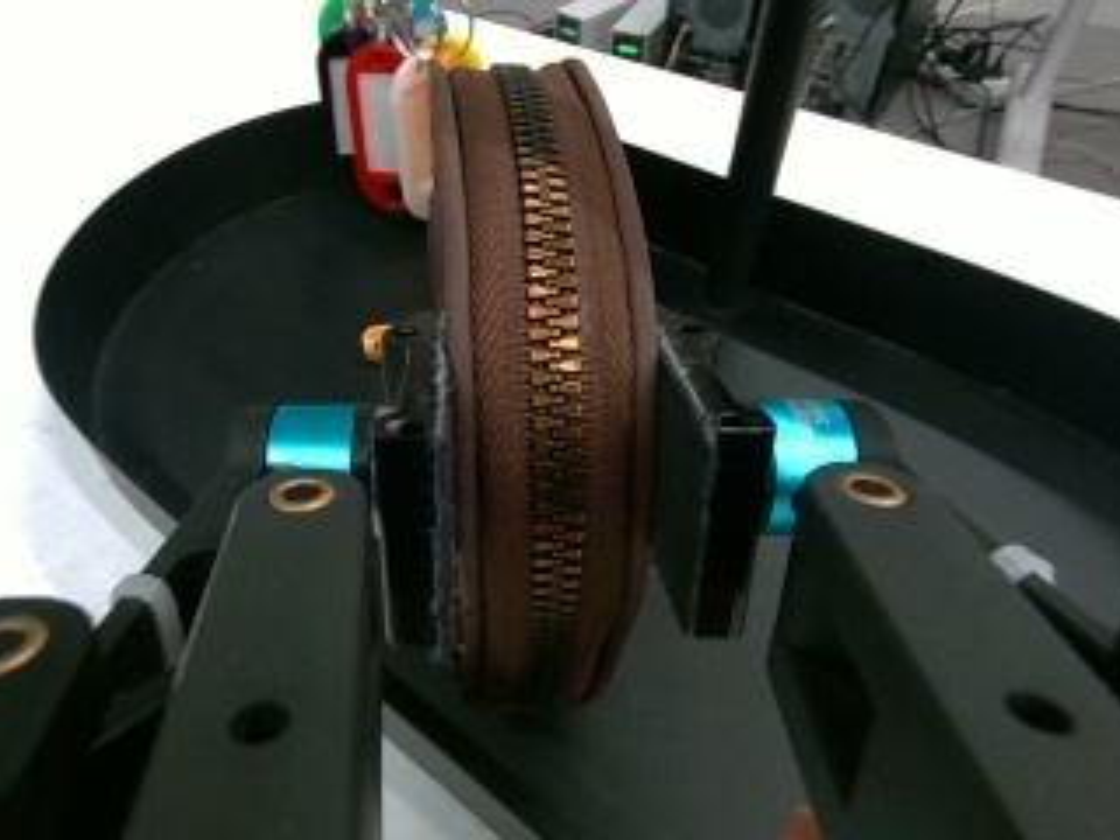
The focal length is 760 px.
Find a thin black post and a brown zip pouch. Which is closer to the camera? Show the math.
Thin black post: pixel (764, 148), depth ~ 16.9 cm
Brown zip pouch: pixel (540, 281), depth ~ 8.9 cm
Comparison: 8.9 < 16.9
Closer: brown zip pouch
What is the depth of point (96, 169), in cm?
28.0
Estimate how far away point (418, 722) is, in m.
0.114
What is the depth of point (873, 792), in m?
0.062
